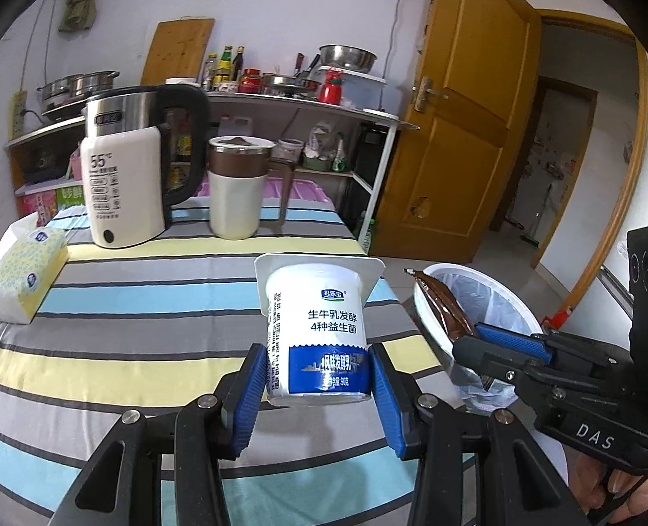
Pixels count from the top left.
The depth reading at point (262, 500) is 0.116 meters.
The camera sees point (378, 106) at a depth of 1.258 meters.
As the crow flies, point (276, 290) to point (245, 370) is 0.041 meters.
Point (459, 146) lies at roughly 1.153 meters from the camera.
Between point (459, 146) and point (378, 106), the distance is 0.481 meters.
